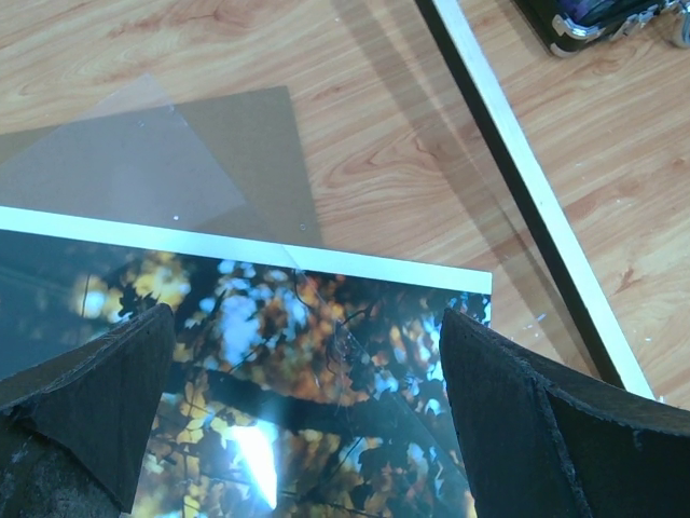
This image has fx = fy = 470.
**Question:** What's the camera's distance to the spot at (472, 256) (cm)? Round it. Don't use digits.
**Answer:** Thirty-five centimetres

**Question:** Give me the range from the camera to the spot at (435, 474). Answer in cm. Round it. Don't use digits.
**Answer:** Thirty-one centimetres

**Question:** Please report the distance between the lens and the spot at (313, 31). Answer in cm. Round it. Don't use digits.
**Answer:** Thirty-nine centimetres

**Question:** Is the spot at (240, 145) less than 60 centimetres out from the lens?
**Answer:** Yes

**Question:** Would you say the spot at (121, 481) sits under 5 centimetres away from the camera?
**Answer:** No

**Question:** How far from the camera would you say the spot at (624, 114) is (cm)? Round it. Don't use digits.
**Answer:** Forty centimetres

